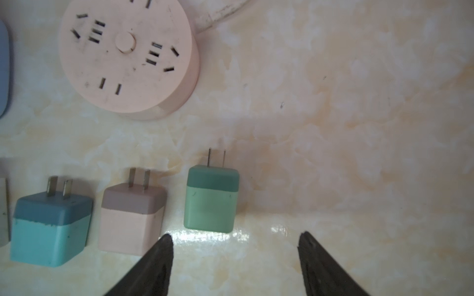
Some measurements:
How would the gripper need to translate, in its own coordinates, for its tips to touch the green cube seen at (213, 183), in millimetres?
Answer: Left 16 mm, up 6 mm, forward 44 mm
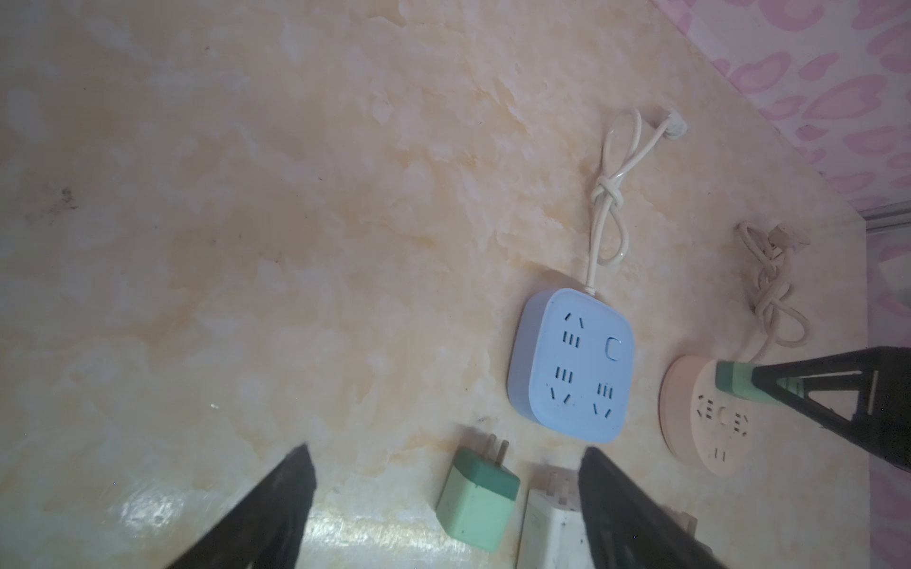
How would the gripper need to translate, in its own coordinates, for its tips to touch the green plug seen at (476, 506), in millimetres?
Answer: Right 22 mm, down 118 mm, forward 58 mm
